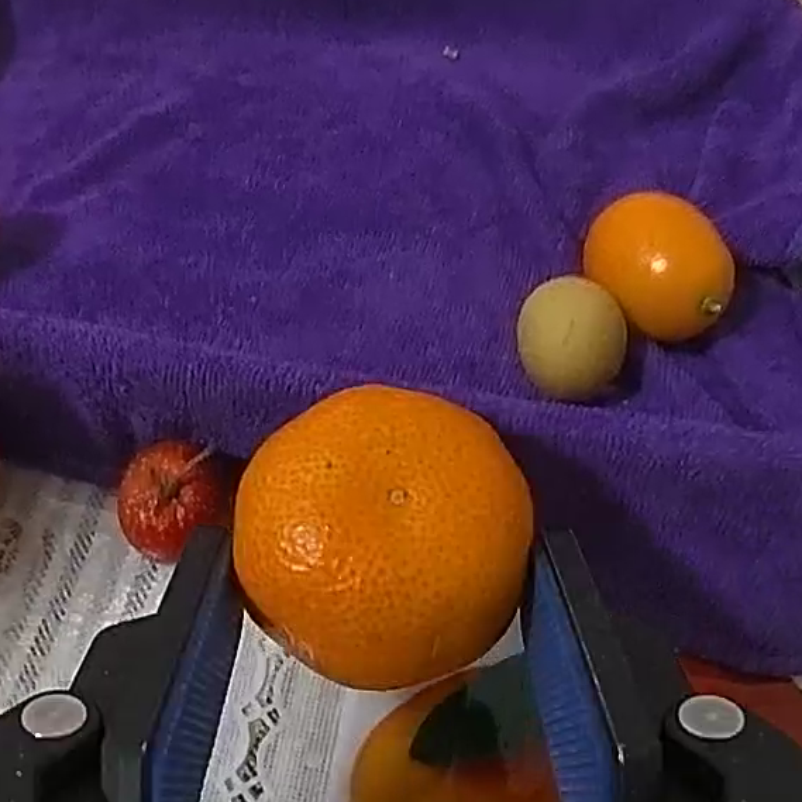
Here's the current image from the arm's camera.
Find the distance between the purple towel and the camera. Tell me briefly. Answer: Maybe 10 inches.
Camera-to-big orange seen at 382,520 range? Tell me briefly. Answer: Approximately 4 inches.
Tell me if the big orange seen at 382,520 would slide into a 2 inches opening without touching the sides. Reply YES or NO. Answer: YES
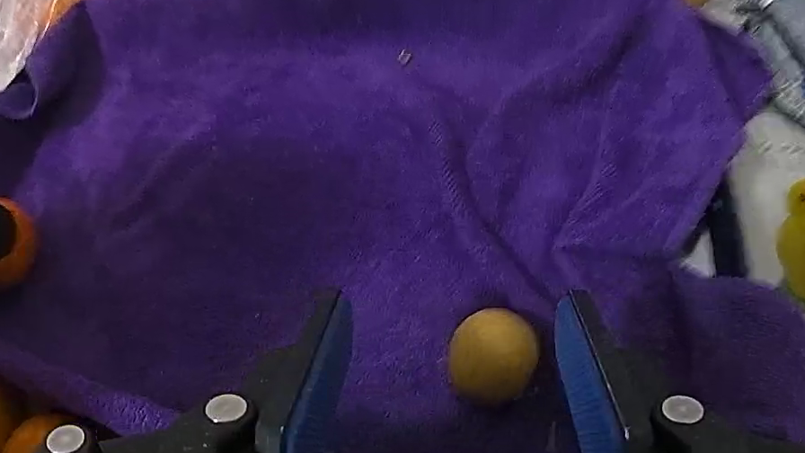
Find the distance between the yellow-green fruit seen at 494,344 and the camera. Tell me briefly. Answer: Maybe 5 inches.
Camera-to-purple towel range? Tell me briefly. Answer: Approximately 8 inches.
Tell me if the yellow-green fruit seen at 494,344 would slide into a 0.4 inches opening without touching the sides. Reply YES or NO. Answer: NO
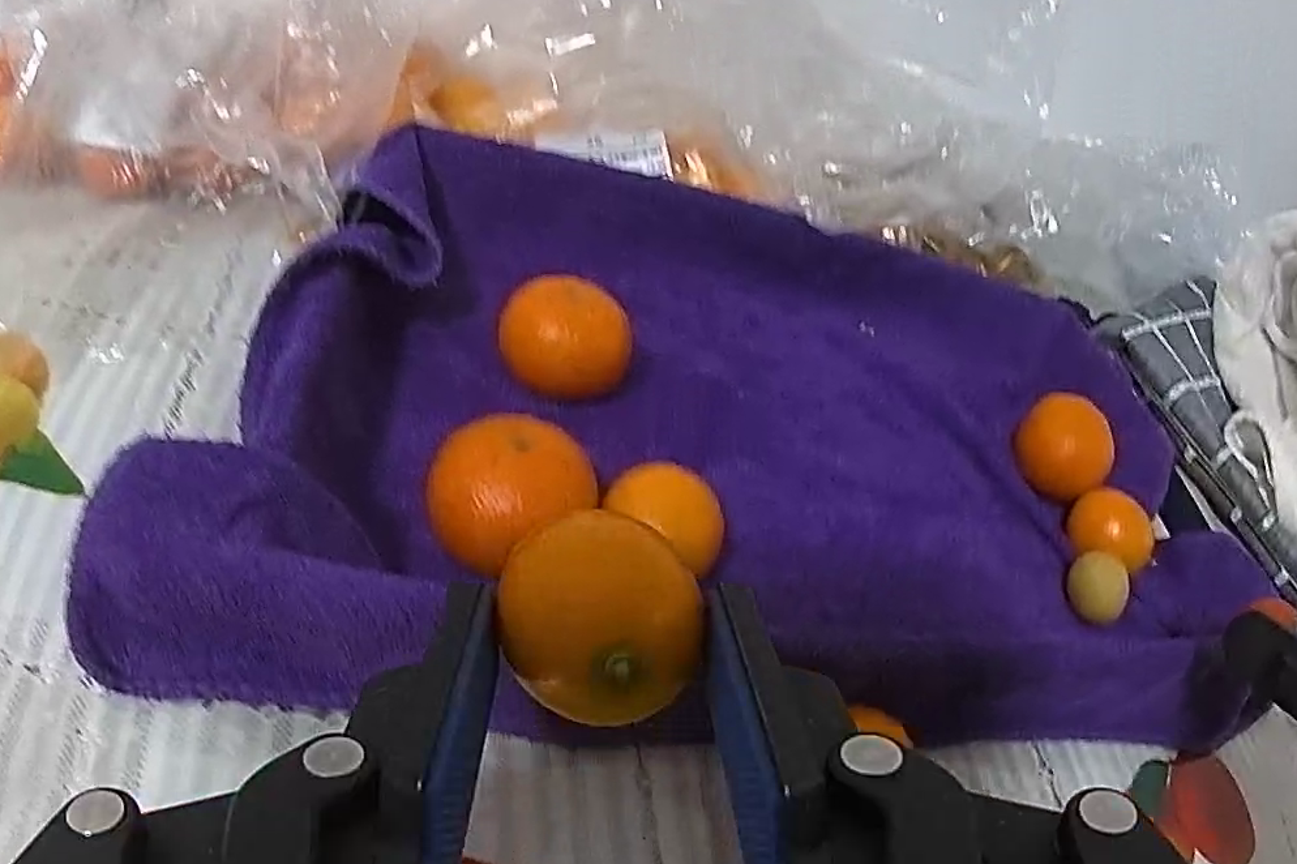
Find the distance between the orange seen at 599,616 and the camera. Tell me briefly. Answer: Maybe 4 inches.
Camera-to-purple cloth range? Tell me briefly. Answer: Approximately 12 inches.
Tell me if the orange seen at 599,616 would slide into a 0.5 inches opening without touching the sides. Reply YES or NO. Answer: NO
